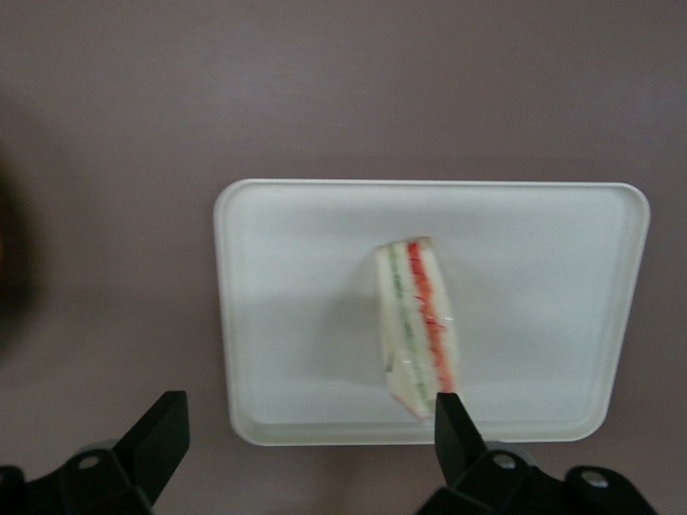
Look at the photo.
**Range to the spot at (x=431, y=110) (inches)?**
Roughly 13.7in from the viewpoint.

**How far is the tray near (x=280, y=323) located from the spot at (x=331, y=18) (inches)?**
Roughly 10.3in in a straight line.

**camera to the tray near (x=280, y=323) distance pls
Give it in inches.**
15.5in from the camera.

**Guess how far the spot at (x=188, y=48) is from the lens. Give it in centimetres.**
I'd say 33.1cm.

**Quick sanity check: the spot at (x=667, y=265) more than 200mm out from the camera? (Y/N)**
Y

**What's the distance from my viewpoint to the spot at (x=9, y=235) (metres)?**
It's roughly 0.367m from the lens.

